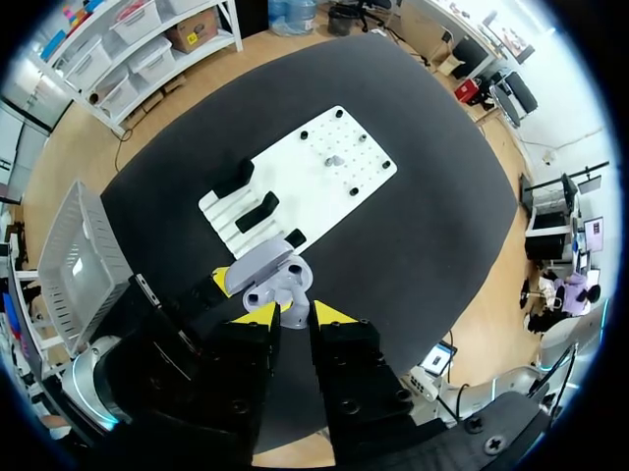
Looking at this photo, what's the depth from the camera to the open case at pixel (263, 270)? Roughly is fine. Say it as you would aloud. One hundred seventeen millimetres.
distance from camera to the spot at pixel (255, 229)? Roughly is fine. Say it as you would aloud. Two hundred ninety-five millimetres.
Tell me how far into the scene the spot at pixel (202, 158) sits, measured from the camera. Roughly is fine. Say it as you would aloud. Three hundred six millimetres.
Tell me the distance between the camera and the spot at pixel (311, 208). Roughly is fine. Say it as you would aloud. Three hundred five millimetres.
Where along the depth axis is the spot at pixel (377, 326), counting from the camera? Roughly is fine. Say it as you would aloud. Three hundred three millimetres.
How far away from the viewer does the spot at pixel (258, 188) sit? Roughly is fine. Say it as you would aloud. Three hundred one millimetres.
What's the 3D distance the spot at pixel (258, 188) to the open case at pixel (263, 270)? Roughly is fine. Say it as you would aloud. Two hundred six millimetres.
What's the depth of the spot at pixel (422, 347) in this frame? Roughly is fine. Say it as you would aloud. Three hundred five millimetres.
